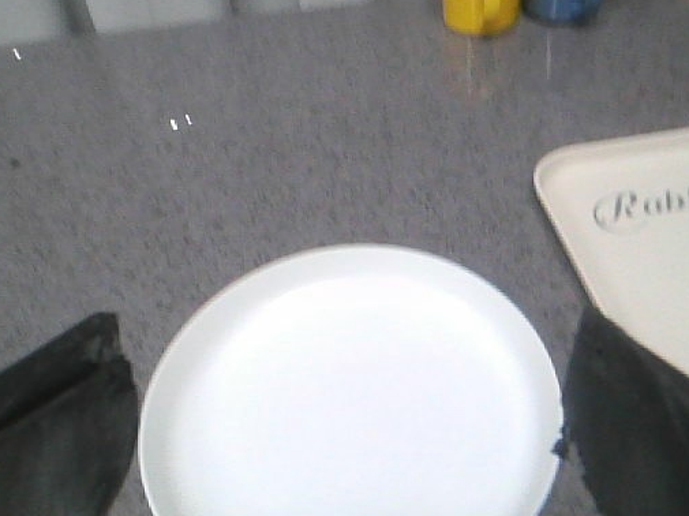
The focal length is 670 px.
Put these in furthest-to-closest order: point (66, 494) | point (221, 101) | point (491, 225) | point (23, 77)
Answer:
1. point (23, 77)
2. point (221, 101)
3. point (491, 225)
4. point (66, 494)

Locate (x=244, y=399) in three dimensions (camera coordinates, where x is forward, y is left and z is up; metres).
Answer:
(0.336, 0.049, -0.069)

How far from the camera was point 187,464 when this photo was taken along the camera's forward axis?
31.1 cm

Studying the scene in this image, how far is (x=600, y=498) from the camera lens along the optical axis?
0.094m

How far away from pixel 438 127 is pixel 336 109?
0.082 m

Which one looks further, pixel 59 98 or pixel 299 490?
pixel 59 98

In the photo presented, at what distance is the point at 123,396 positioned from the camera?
0.096 m

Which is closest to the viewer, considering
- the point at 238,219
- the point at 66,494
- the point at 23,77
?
the point at 66,494

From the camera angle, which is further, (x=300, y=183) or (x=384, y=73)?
(x=384, y=73)

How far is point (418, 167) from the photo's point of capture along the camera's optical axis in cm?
44.4

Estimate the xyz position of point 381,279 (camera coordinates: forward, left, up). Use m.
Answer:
(0.369, -0.020, -0.012)

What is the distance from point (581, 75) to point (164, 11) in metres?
0.384

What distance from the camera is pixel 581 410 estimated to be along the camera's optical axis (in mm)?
101

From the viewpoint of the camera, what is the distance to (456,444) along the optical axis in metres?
0.307

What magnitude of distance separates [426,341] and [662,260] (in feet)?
0.448

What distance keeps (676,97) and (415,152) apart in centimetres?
19.1

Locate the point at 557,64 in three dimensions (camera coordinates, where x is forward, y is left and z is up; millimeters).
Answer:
(517, -168, 152)

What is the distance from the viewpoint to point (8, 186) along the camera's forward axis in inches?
18.63

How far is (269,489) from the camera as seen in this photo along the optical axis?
30.3 centimetres

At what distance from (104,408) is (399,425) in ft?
0.785

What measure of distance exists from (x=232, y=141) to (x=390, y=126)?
11.6 cm

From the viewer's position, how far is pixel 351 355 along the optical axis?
34.7 cm

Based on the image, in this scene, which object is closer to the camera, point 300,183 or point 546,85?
point 300,183
